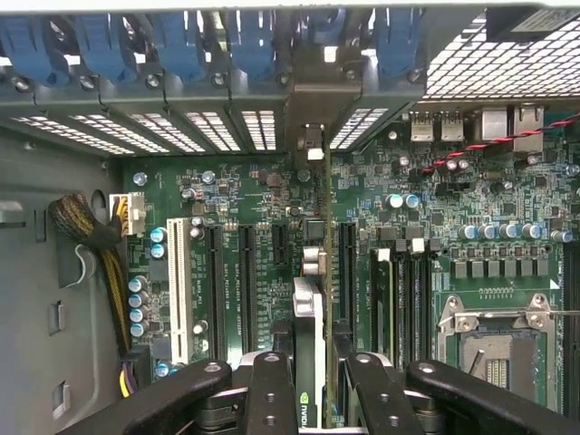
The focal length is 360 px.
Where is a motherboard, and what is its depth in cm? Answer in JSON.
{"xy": [448, 258], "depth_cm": 22.3}
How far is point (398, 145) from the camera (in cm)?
21.8
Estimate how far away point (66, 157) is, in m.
0.17
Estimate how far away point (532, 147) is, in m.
0.19
